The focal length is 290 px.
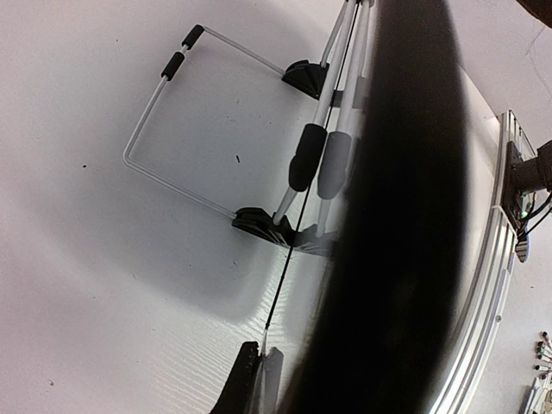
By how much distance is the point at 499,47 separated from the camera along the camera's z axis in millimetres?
406

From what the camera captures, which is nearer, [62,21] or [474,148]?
[62,21]

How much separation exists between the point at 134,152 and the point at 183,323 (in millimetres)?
135

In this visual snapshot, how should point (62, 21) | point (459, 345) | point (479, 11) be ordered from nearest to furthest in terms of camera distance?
point (62, 21)
point (459, 345)
point (479, 11)

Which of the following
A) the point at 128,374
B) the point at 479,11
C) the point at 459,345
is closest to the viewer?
the point at 128,374

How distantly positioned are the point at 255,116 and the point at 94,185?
0.150m

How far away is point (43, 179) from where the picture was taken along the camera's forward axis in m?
0.177

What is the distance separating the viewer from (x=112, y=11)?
0.743 feet

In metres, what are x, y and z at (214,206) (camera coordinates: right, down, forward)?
(-0.042, 0.004, 0.226)

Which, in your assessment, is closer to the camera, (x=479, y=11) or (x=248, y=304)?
(x=248, y=304)

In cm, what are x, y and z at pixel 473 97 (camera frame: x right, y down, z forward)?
(42.0, -21.4, 47.3)

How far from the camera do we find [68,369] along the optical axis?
0.154 m

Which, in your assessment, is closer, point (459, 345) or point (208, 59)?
point (208, 59)

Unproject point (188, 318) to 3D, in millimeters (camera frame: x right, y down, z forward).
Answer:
(-59, 86, 198)

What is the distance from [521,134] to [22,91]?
886 mm

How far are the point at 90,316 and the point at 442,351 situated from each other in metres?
0.378

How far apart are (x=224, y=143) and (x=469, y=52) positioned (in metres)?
0.573

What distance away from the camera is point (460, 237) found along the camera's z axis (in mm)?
341

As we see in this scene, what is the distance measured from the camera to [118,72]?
0.714 ft

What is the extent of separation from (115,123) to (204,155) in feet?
0.261

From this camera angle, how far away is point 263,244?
0.233m

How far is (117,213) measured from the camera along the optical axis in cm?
19.6

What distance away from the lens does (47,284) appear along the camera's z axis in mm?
163
